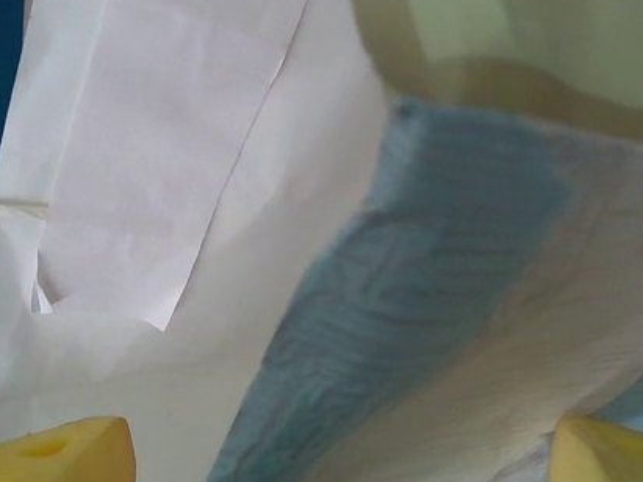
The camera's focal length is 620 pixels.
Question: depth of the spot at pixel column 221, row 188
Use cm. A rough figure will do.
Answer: 18 centimeters

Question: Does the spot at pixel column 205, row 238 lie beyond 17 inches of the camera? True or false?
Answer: False

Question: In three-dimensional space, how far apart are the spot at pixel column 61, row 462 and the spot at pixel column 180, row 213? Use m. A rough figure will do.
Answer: 0.11 meters

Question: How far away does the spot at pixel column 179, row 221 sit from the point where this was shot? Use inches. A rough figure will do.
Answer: 7 inches

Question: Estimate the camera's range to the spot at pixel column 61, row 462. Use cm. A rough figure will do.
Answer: 8 centimeters

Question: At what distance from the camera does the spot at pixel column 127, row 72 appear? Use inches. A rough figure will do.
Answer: 6 inches

